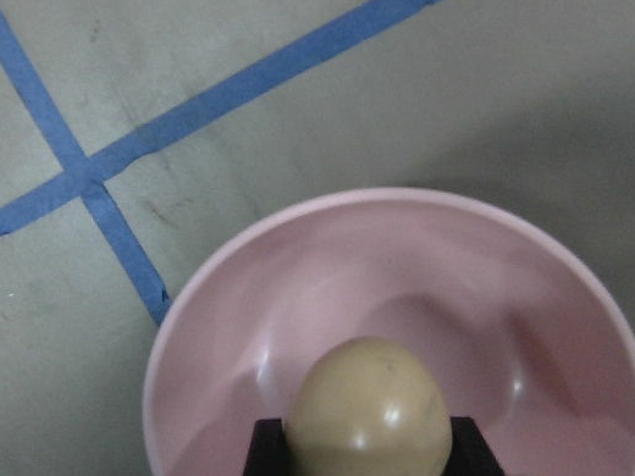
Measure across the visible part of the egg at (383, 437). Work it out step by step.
Actual size: about 4.1 cm
Edges: (286, 439), (451, 436)
Size in pixels = sqrt((451 - 286)^2 + (439 - 436)^2) = 165 px
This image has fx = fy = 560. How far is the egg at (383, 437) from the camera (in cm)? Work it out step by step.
Distance = focal length * actual size / size in pixels = 560 * 4.1 / 165 = 13.9 cm
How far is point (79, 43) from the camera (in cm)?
19.4
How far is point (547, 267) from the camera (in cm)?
15.2
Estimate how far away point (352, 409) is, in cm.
13.5
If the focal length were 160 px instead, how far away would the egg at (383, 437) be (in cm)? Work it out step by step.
Distance = focal length * actual size / size in pixels = 160 * 4.1 / 165 = 4.0 cm
